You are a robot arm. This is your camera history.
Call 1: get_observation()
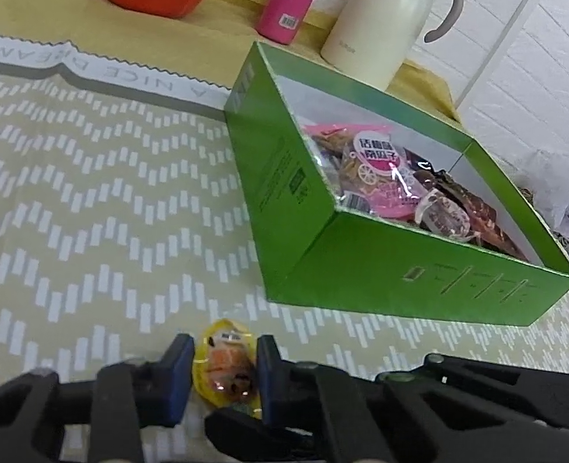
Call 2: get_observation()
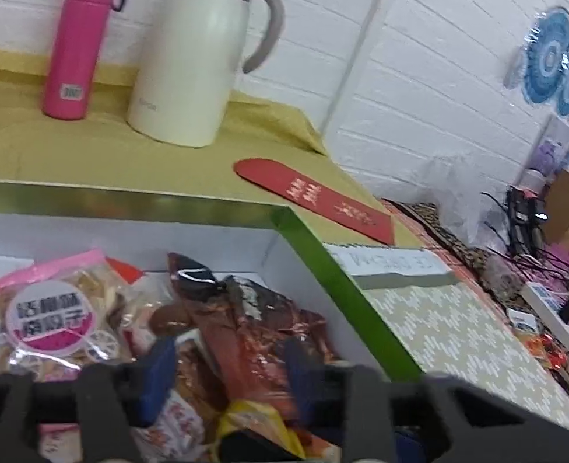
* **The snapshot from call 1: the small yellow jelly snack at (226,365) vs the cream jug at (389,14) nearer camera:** The small yellow jelly snack
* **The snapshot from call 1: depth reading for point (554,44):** 32.4 inches
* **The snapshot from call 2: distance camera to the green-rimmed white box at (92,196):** 10.0 inches
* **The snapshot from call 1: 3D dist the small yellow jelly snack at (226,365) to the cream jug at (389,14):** 25.0 inches
